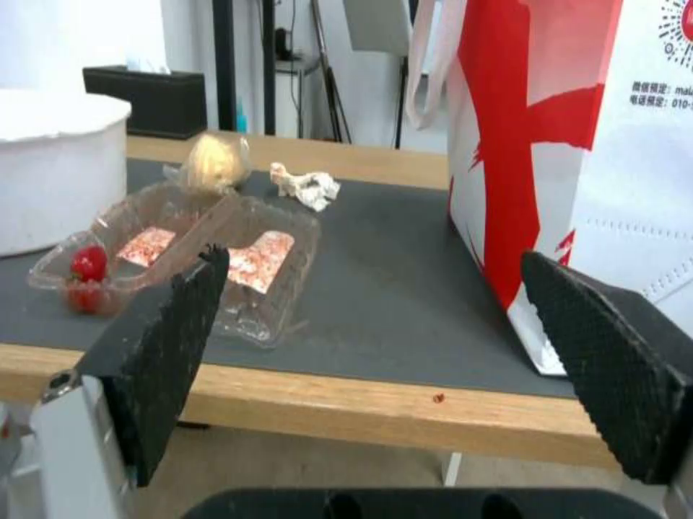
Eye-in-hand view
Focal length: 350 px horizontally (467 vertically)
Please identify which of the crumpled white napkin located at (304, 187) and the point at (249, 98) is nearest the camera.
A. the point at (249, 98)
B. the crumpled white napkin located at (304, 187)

B. the crumpled white napkin located at (304, 187)

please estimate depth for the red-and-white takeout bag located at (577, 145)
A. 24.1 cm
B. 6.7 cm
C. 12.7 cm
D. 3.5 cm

A. 24.1 cm

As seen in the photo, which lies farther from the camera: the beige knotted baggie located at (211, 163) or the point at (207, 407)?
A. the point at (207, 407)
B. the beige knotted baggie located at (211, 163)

B. the beige knotted baggie located at (211, 163)

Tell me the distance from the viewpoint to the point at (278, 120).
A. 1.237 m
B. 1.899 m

B. 1.899 m

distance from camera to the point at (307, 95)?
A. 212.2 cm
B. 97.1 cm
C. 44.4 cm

A. 212.2 cm

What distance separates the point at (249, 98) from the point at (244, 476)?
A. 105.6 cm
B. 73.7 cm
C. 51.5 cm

A. 105.6 cm

